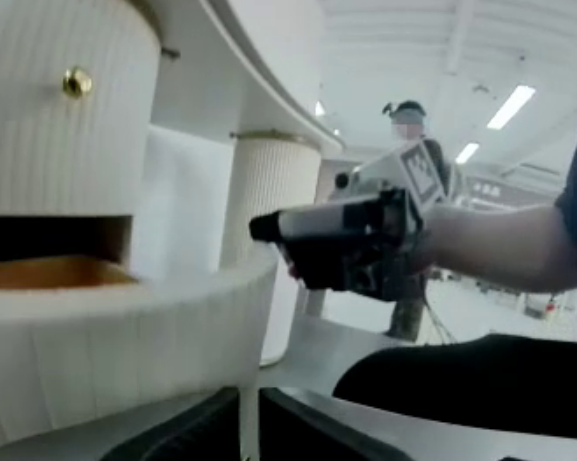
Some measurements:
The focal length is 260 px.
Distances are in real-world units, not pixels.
**Question:** How far apart, point to point, are the point at (x=384, y=216) and the point at (x=374, y=142)? Roughly is fine. Reply in plain English.
**Answer:** approx 649 cm

**Question:** What's the straight distance from the point at (x=30, y=272) over to the point at (x=193, y=158)? Roughly is fine. Reply in plain English.
**Answer:** approx 90 cm

**Question:** What distance is the point at (x=384, y=216) from the camera at? Roughly is fine. Reply in plain English.
**Answer:** The point at (x=384, y=216) sits about 23 cm away.

**Question:** Find the real distance, not the image one, between the point at (x=241, y=172) and the point at (x=86, y=200). Roughly is fine. Reply in plain English.
**Answer:** It comes to 58 cm.

